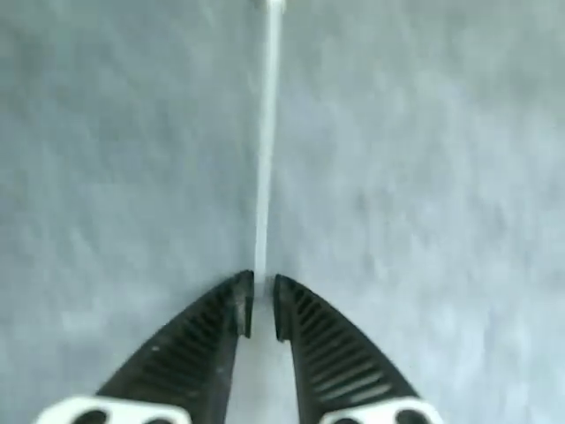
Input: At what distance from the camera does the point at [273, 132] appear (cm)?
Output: 11.1 centimeters
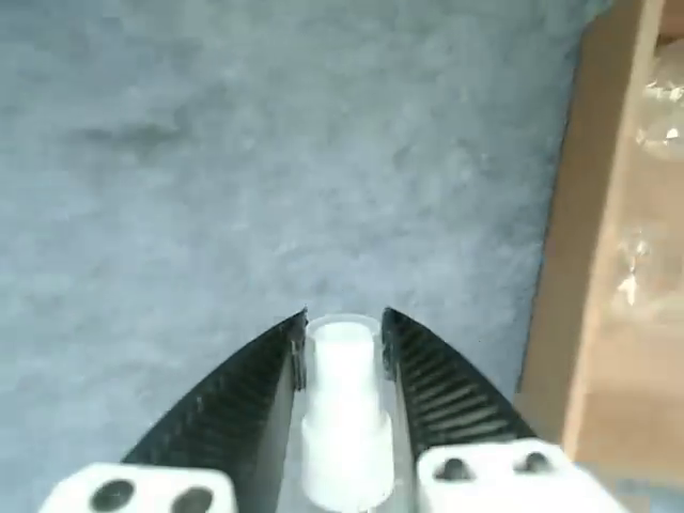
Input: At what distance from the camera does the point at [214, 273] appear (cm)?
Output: 17.6 centimeters
